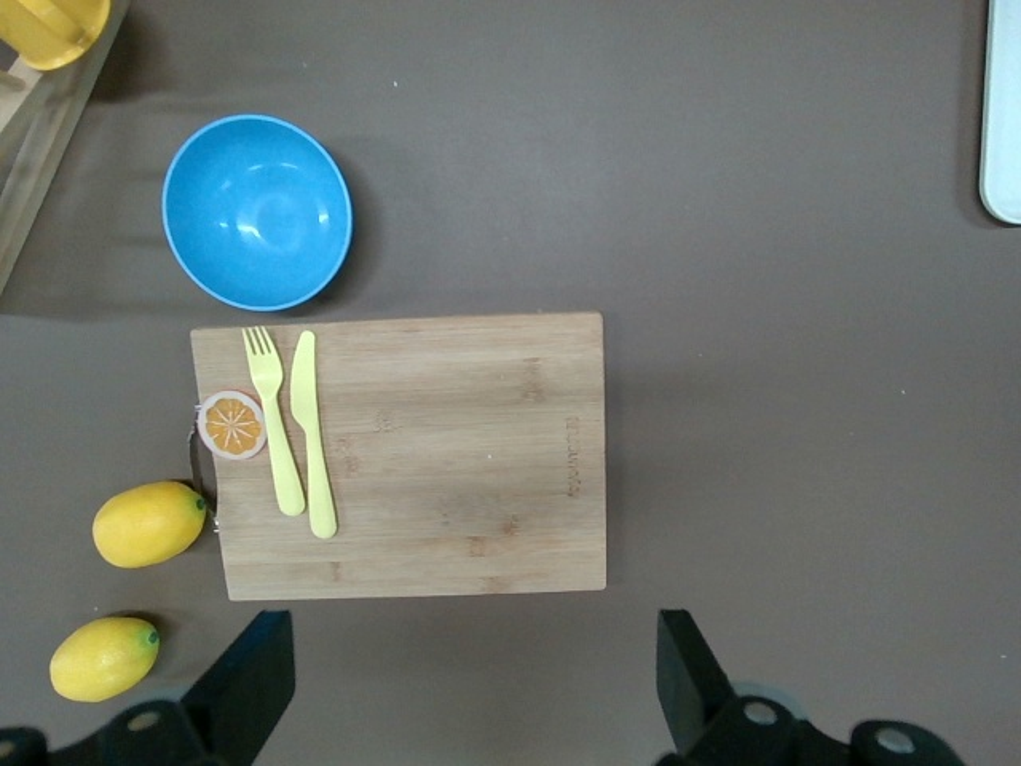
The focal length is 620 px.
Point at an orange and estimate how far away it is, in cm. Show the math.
Location: (232, 422)
Edge pixels: (232, 391), (232, 458)
Span in the image = 458 - 391 = 67 px
Actual span ≈ 5.5 cm
Distance = focal length × actual span / span in the image = 620 × 5.5 / 67 = 50.9 cm
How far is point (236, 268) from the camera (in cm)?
46.7
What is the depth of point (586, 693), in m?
0.562
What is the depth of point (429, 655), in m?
0.555
